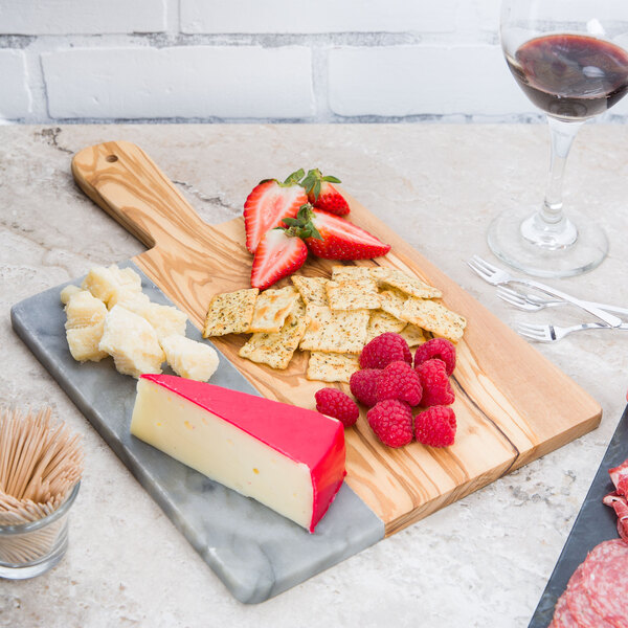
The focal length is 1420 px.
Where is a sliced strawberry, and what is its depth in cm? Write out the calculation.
Position in the image: (337, 237)
Endpoints: (288, 219), (384, 254)
Apparent size = √((384 - 288)² + (254 - 219)²) = 102 px
Actual size ≈ 6.0 cm
Depth = focal length · actual size / apparent size = 1420 · 6.0 / 102 = 83.5 cm
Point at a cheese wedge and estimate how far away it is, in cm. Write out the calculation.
Position in the image: (244, 442)
Endpoints: (137, 398), (340, 484)
Apparent size = √((340 - 137)² + (484 - 398)²) = 220 px
Actual size ≈ 10.7 cm
Depth = focal length · actual size / apparent size = 1420 · 10.7 / 220 = 69.1 cm
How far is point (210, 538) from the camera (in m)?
0.675
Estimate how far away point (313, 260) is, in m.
0.834
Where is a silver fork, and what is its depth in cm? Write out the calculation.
Position in the image: (509, 278)
Endpoints: (467, 262), (622, 321)
Apparent size = √((622 - 467)² + (321 - 262)²) = 166 px
Actual size ≈ 9.8 cm
Depth = focal length · actual size / apparent size = 1420 · 9.8 / 166 = 83.8 cm
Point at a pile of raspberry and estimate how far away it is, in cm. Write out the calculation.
Position in the image: (400, 391)
Endpoints: (315, 395), (452, 390)
Apparent size = √((452 - 315)² + (395 - 390)²) = 137 px
Actual size ≈ 7.0 cm
Depth = focal length · actual size / apparent size = 1420 · 7.0 / 137 = 72.6 cm
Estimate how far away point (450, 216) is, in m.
0.894
